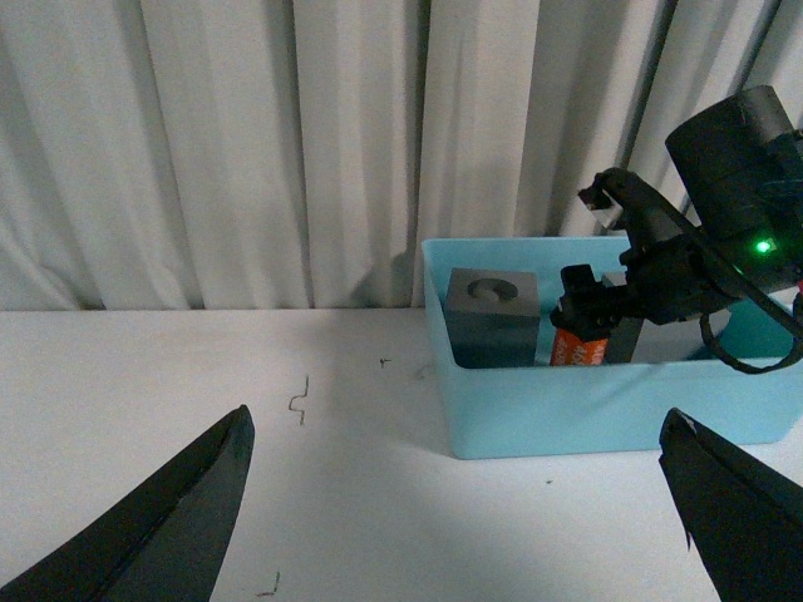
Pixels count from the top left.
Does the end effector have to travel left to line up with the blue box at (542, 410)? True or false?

False

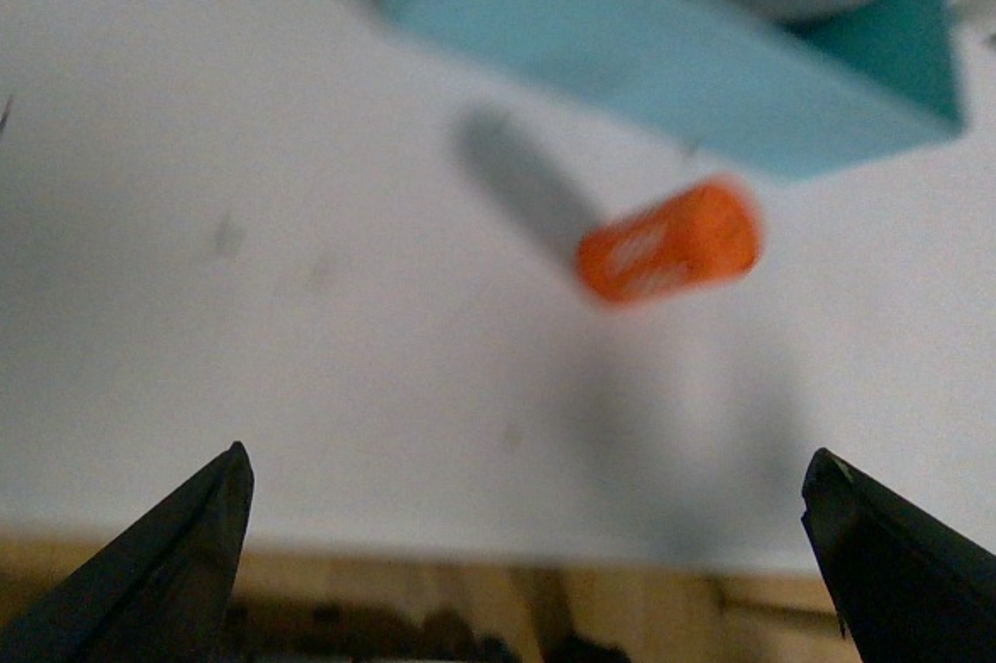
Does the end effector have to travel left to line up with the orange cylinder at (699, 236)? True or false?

False

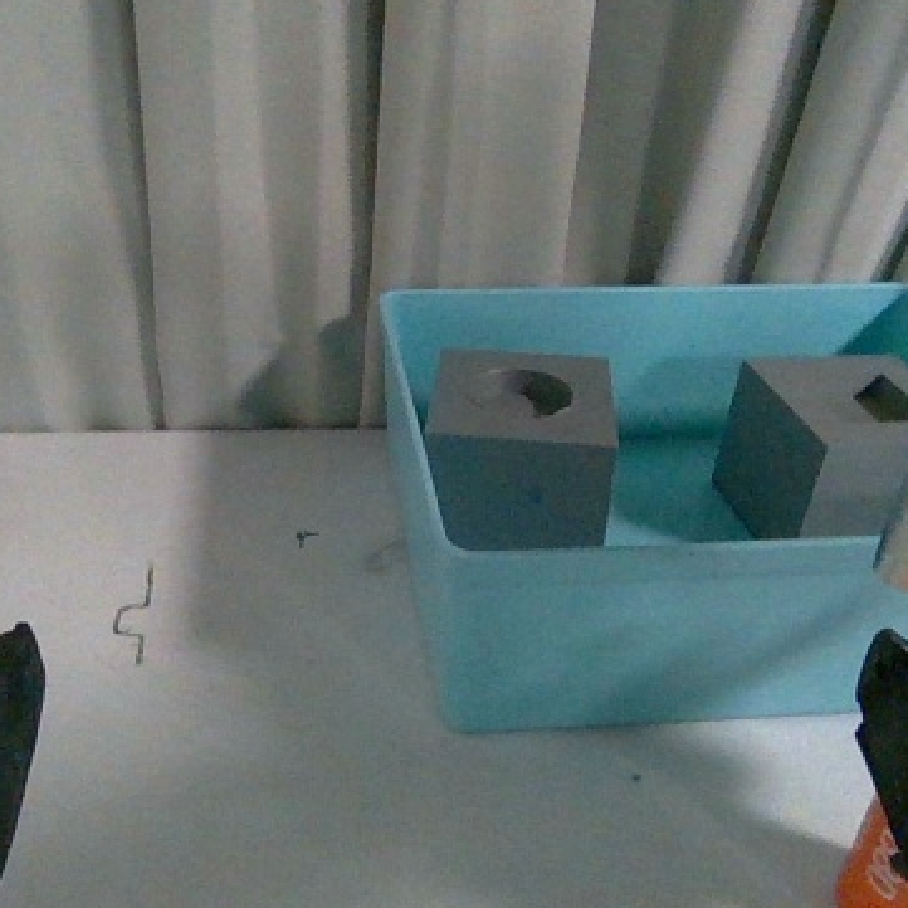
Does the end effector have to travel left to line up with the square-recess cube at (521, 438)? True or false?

False

